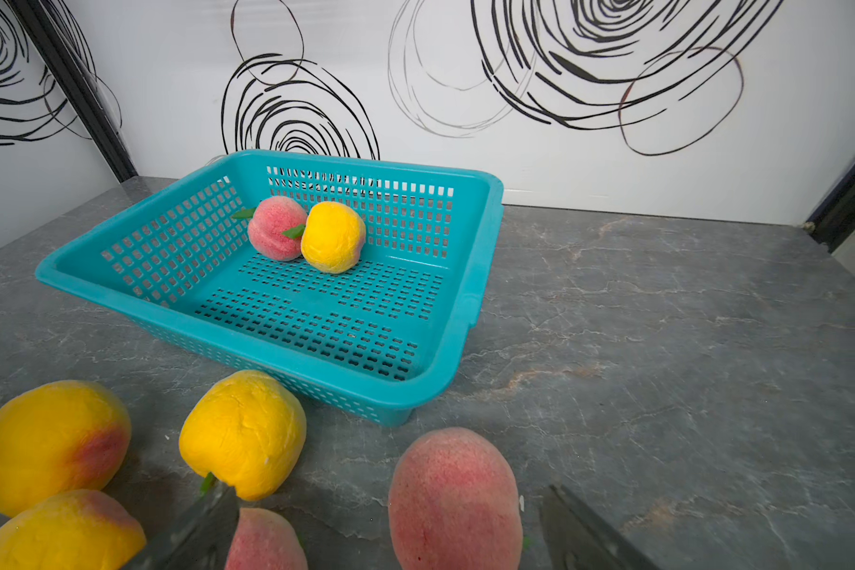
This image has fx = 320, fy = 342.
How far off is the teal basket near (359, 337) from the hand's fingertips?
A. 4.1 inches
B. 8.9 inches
B
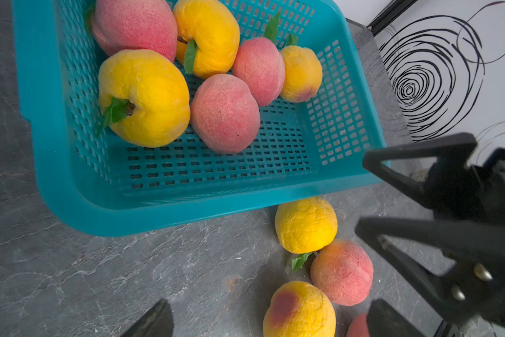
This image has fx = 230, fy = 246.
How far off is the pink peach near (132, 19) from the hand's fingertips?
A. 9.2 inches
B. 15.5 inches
A
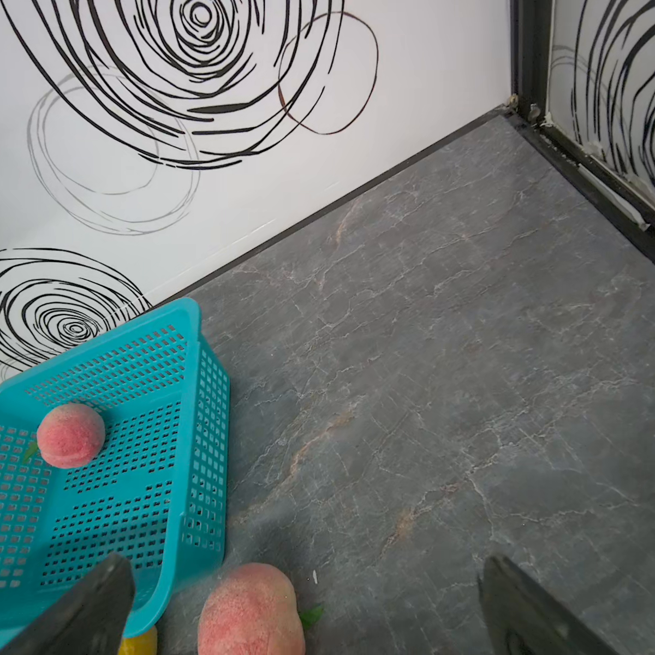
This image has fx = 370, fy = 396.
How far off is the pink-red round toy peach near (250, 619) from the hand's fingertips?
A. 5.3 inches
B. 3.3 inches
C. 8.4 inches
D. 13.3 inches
C
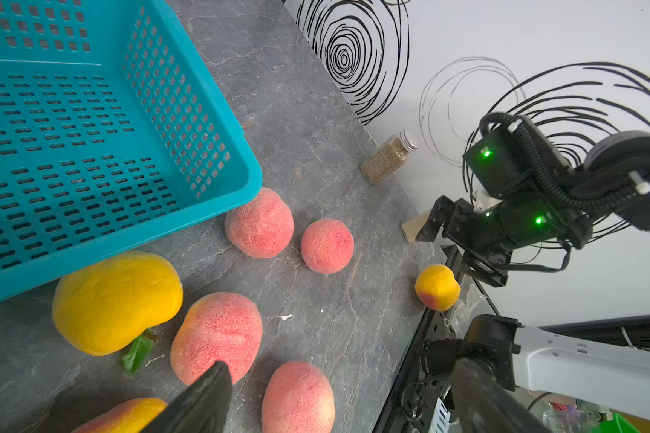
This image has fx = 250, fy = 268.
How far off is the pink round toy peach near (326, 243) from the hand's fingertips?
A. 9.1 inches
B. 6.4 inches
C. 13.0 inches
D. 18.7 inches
A
